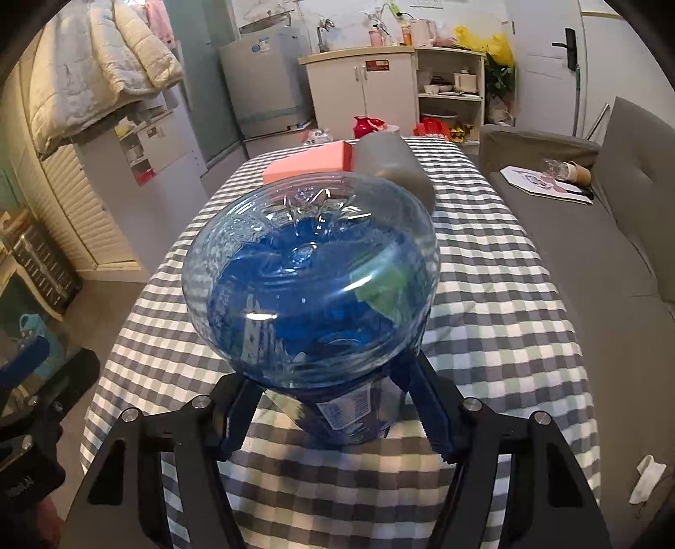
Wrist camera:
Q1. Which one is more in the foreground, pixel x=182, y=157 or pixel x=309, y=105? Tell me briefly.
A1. Pixel x=182, y=157, it seems.

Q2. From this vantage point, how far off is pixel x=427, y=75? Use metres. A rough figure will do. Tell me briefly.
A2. 1.33 m, roughly.

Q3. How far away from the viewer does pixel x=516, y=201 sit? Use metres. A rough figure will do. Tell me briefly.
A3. The camera is 0.59 m from pixel x=516, y=201.

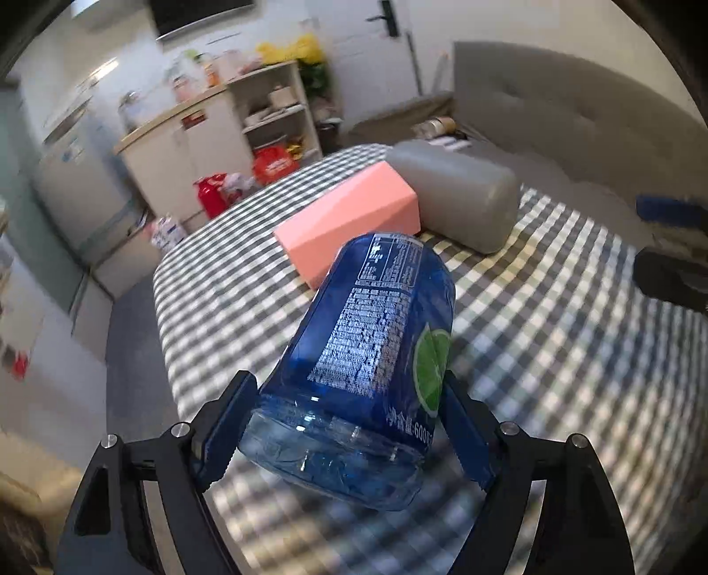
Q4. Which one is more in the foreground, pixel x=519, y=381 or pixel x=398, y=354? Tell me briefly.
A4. Pixel x=398, y=354, it seems.

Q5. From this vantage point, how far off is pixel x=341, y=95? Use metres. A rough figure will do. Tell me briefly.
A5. 1.61 m, roughly.

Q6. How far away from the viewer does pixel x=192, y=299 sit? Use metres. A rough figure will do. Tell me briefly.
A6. The camera is 0.24 m from pixel x=192, y=299.

